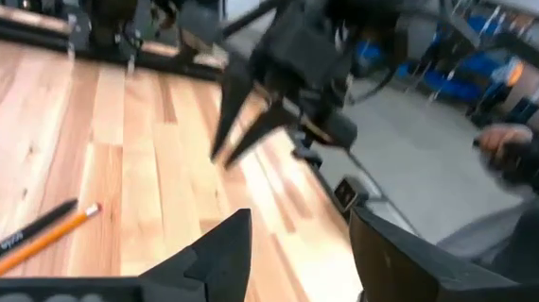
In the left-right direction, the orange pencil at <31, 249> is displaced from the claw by 23.4 centimeters left.
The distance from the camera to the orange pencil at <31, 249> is 27.6 centimeters.
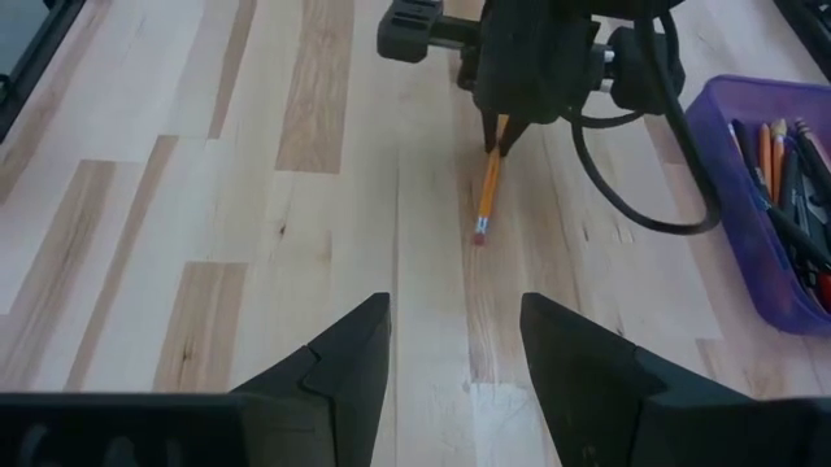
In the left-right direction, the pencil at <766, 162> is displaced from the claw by 28.4 centimeters right.
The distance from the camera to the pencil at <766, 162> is 35.4 centimeters.
